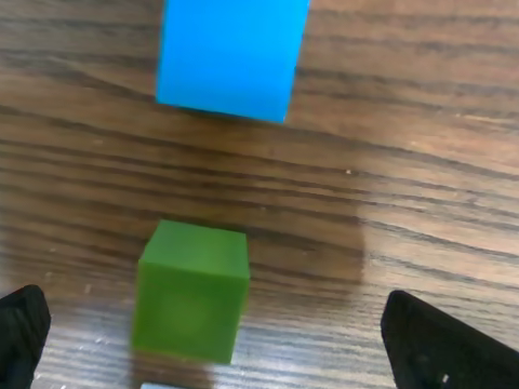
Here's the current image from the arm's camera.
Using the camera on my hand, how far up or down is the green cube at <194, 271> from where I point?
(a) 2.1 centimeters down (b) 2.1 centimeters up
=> (b) 2.1 centimeters up
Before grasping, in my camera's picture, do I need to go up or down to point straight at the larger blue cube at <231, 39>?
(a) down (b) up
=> (b) up
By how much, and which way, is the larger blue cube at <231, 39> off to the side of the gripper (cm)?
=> 0.3 centimeters to the right
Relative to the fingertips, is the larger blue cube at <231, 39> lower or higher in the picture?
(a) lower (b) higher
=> (b) higher
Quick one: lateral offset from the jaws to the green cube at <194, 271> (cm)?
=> 0.4 centimeters to the left
